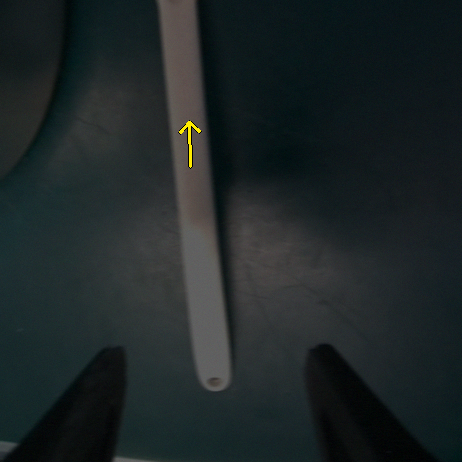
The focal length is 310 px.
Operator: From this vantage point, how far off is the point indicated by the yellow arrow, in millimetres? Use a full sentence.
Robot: The distance from the camera to the point indicated by the yellow arrow is 145mm.
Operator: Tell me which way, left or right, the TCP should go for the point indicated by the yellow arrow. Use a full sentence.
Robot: The lateral correction needed for the point indicated by the yellow arrow is to the left.
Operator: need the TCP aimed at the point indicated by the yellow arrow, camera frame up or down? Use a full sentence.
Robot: For the fingers to point right at the point indicated by the yellow arrow, the wrist-cam view says move up.
